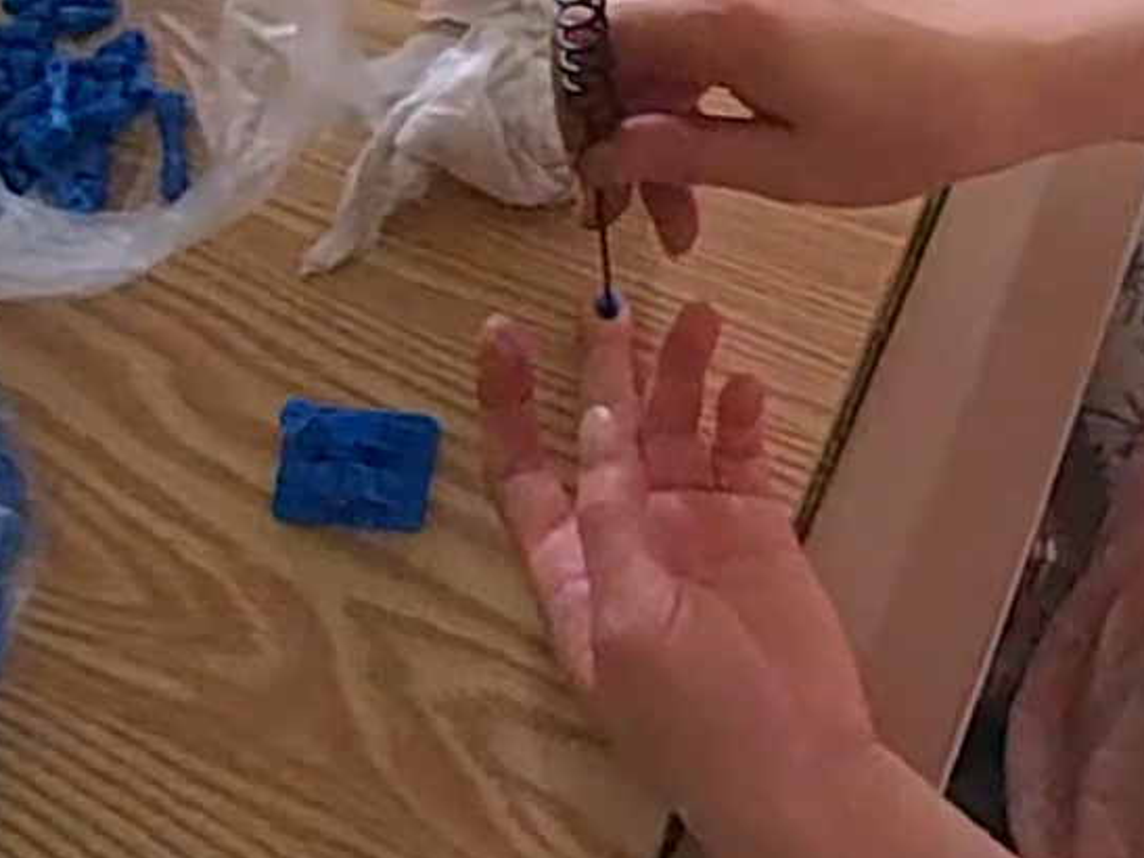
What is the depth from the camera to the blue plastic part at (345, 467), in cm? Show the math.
Edges: (274, 467), (437, 467)
Actual span parallel to the image plane ≈ 4.7 cm
Span in pixels = 437 − 274 = 163 px
Focal length ≈ 1470 px
Distance from the camera = focal length × actual span ÷ span in pixels = 1470 × 4.7 ÷ 163 = 42.4 cm
